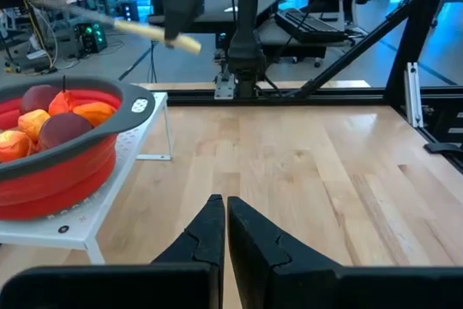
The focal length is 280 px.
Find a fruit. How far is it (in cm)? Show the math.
Location: (66, 125)
Endpoints: (39, 138), (84, 118)
Size in pixels = √((84 − 39)² + (138 − 118)²) = 49 px
Physical size ≈ 3.6 cm
Distance from the camera = focal length × physical size ÷ size in pixels = 280 × 3.6 ÷ 49 = 20.6 cm
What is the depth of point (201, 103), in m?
0.750
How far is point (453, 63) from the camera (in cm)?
311.1
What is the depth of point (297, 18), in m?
1.138
